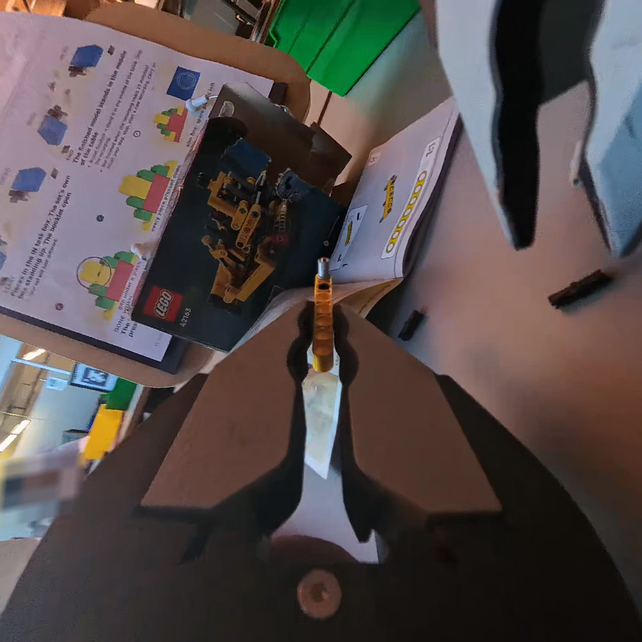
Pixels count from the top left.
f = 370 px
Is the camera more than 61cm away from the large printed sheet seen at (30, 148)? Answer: Nope
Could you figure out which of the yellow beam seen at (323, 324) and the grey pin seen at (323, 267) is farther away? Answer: The grey pin
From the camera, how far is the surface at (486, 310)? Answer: Around 14.8cm
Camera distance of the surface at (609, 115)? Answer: Around 7.7cm
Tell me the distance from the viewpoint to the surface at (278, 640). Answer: Around 4.4cm
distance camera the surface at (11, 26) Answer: Around 38.6cm
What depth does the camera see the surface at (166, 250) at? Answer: Around 24.0cm
